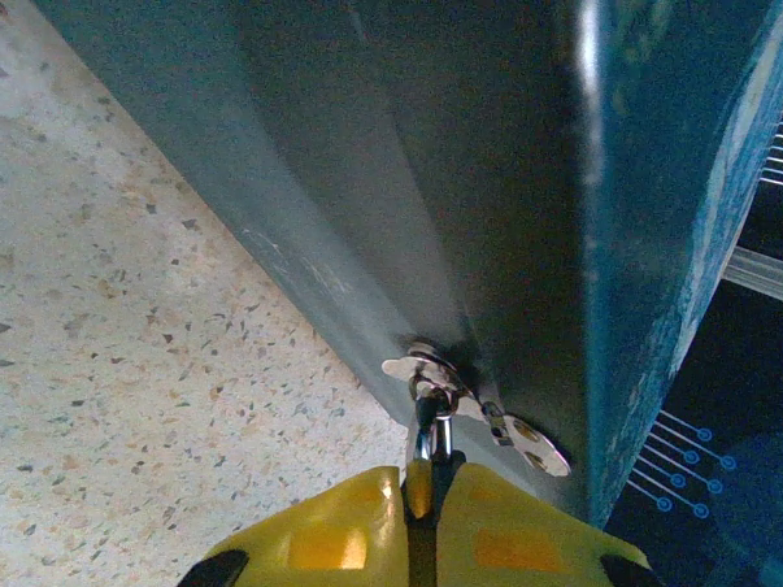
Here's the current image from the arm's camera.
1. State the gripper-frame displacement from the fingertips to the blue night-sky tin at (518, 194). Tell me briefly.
Move the gripper 8 mm to the right, 62 mm up and 23 mm back.
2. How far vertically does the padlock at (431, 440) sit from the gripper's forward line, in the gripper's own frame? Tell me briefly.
Move 10 mm up.
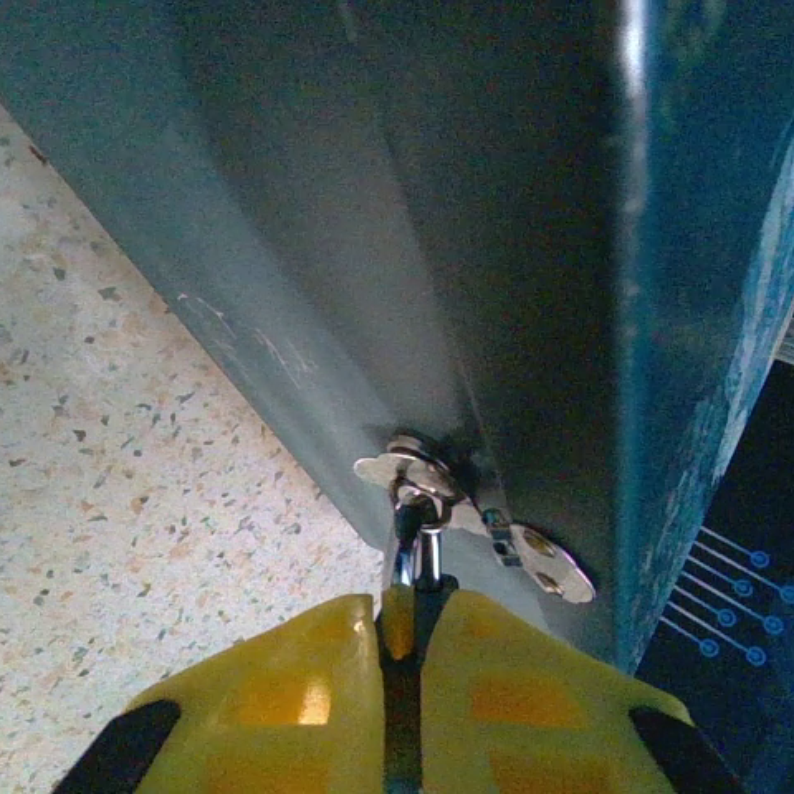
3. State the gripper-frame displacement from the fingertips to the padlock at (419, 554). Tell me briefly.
Move the gripper 2 mm to the right, 10 mm up and 6 mm forward.
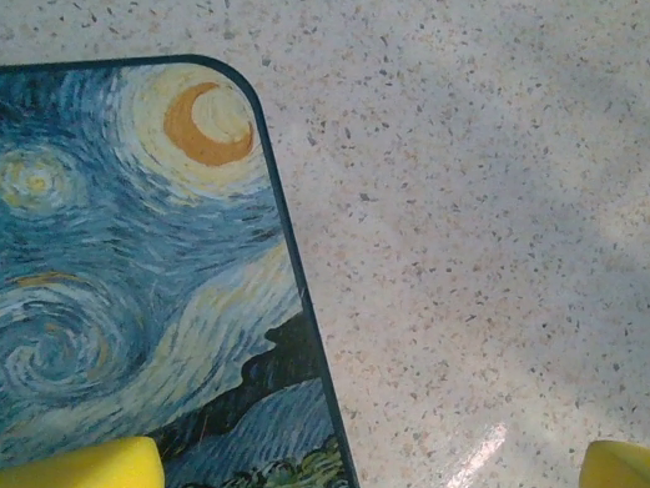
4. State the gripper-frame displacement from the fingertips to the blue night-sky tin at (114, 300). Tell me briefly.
Move the gripper 53 mm to the left, 25 mm up and 19 mm forward.
